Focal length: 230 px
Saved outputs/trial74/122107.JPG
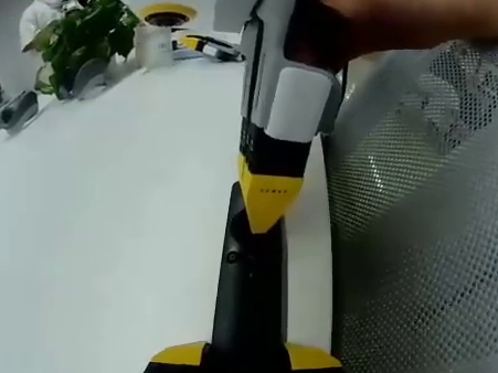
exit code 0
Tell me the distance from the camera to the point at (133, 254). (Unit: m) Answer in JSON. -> {"estimate_m": 0.152}
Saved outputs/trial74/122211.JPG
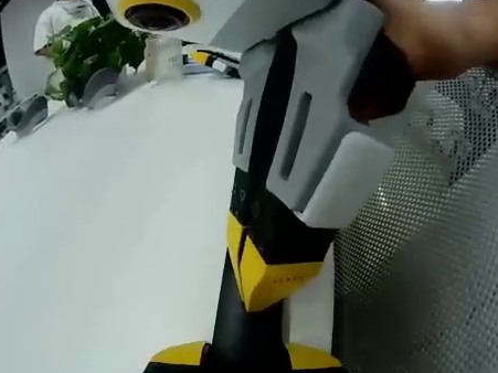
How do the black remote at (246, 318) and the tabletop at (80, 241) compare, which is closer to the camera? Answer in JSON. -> {"estimate": "black remote"}
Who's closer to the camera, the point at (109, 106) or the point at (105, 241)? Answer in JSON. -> {"estimate": "point at (105, 241)"}
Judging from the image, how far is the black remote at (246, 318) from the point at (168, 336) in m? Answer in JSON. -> {"estimate_m": 0.055}
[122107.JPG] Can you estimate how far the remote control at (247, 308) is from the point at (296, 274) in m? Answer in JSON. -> {"estimate_m": 0.046}
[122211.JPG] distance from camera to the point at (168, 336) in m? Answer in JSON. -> {"estimate_m": 0.112}
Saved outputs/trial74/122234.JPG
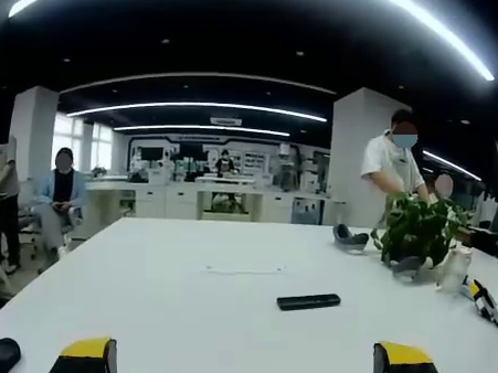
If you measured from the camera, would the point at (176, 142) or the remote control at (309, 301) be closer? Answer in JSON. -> {"estimate": "remote control at (309, 301)"}
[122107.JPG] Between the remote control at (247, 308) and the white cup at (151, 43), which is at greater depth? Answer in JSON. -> {"estimate": "white cup"}
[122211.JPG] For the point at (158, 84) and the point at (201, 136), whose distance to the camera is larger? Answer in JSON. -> {"estimate": "point at (158, 84)"}
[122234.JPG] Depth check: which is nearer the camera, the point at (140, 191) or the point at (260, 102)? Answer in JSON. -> {"estimate": "point at (140, 191)"}
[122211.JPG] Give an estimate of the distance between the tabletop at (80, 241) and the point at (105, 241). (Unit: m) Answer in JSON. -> {"estimate_m": 0.028}
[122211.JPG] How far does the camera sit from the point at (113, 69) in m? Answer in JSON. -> {"estimate_m": 0.447}
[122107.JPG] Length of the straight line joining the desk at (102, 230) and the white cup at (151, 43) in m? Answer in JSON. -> {"estimate_m": 0.480}
